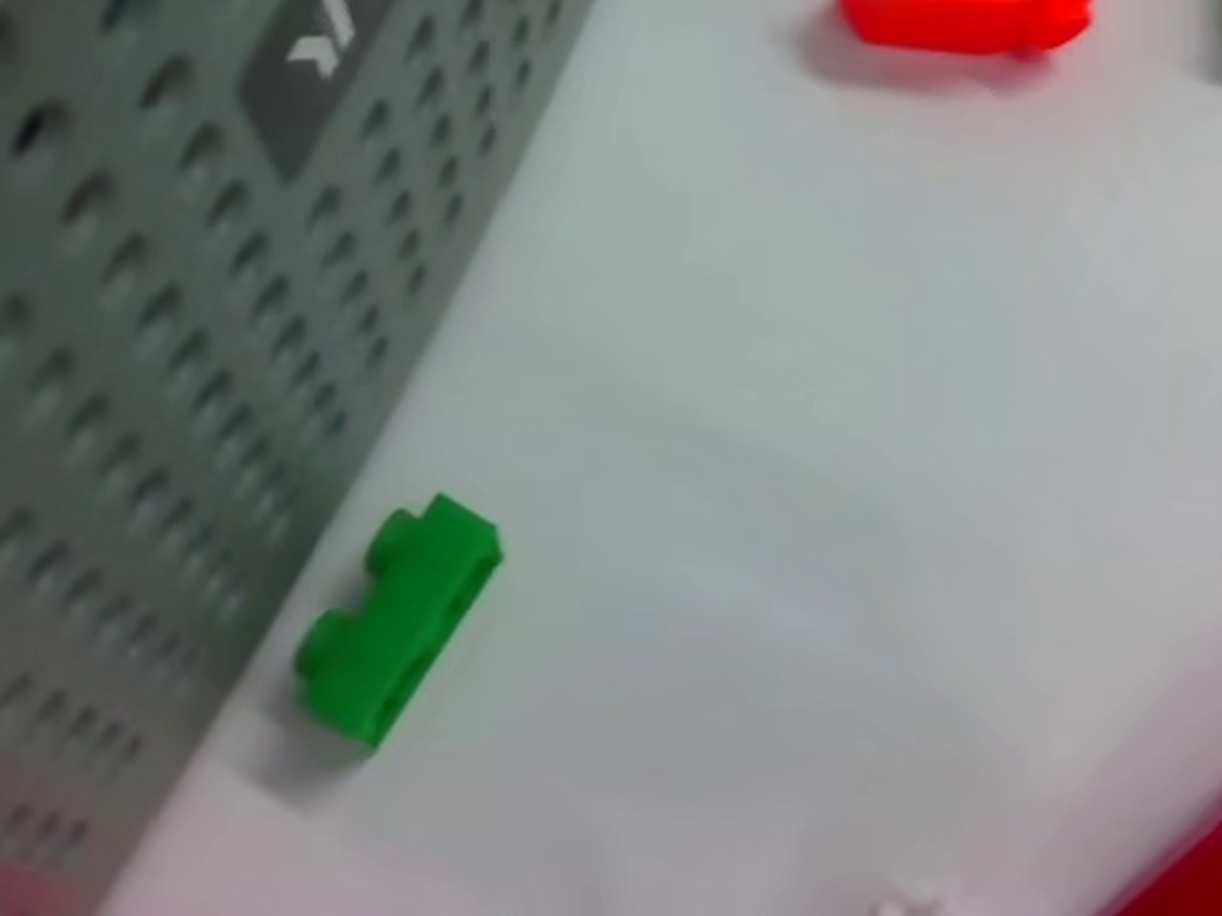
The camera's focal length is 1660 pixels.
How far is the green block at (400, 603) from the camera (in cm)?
20.3
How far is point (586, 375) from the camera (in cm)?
23.5
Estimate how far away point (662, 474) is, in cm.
22.9
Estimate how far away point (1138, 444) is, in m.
0.23
